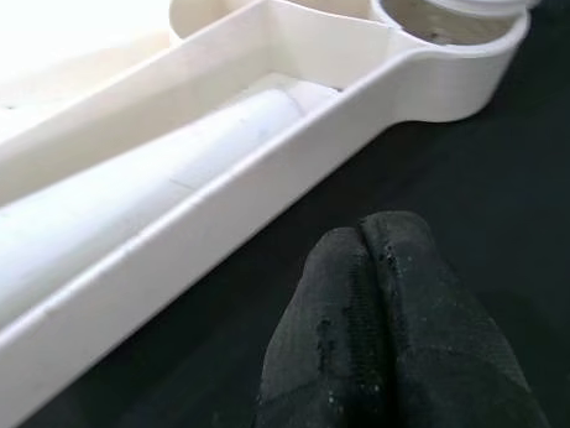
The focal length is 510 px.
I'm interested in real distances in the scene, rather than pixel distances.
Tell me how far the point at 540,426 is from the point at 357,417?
0.067 ft

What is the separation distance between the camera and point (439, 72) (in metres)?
0.17

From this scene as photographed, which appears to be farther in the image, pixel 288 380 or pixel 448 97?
pixel 448 97

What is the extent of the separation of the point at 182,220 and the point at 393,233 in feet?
0.23

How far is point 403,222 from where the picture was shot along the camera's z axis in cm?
8.4

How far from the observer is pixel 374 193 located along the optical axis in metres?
0.18

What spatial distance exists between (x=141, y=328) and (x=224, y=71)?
0.10 meters

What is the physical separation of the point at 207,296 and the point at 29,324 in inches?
2.24

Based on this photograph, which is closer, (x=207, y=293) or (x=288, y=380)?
(x=288, y=380)

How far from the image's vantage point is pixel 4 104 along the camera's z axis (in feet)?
0.69

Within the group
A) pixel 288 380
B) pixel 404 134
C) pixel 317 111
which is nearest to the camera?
pixel 288 380

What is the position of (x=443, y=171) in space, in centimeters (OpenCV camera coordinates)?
(6.1, -1.7, 19.0)

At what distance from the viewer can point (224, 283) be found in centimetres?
17.0

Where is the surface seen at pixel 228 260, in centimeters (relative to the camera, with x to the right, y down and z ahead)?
(-1.9, 1.5, 17.3)

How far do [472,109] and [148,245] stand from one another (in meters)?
0.14

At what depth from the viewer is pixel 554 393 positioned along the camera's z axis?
0.499ft

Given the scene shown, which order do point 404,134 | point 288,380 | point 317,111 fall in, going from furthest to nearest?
1. point 404,134
2. point 317,111
3. point 288,380

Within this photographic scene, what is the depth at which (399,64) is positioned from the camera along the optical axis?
16.5cm

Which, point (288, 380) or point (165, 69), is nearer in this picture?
point (288, 380)

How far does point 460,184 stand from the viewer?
0.19m

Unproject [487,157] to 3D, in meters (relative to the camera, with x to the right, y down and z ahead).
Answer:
(0.081, -0.022, 0.193)

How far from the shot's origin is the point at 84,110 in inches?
6.76

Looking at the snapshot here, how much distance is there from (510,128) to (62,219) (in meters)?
0.17
